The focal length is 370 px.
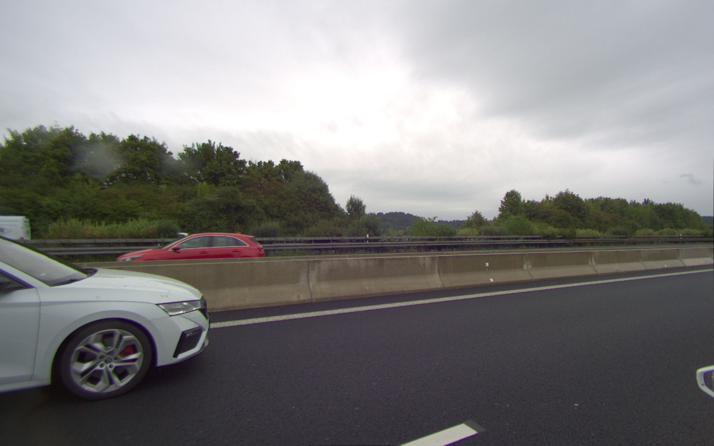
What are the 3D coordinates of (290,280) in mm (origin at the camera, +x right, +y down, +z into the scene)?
(-1367, 1031, 7208)

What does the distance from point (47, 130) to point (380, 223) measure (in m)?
38.8

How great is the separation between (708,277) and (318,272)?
1258 centimetres

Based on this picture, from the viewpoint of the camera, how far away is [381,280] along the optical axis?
27.1ft

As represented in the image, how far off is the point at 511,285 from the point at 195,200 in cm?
3843

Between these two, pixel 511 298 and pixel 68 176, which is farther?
pixel 68 176

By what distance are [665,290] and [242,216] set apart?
3991 cm

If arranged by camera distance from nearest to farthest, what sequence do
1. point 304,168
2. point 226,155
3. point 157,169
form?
point 157,169
point 226,155
point 304,168

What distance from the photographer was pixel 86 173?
40.2 metres

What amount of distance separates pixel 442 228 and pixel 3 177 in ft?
136

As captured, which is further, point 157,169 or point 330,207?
point 330,207

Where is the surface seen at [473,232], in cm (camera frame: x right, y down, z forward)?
(1045, 60, 3357)

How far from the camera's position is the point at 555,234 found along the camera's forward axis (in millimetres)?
38295

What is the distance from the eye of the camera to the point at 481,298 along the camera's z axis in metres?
7.77

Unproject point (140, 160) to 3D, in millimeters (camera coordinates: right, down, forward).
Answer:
(-25466, -7235, 42418)

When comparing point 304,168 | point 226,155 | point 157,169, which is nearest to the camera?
point 157,169

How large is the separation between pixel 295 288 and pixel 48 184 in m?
43.0

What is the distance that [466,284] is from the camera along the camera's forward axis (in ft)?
30.8

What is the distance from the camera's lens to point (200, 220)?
39900 millimetres

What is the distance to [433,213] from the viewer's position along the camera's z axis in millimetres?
31577

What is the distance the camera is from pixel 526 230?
35813mm

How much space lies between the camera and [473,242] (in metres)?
32.8
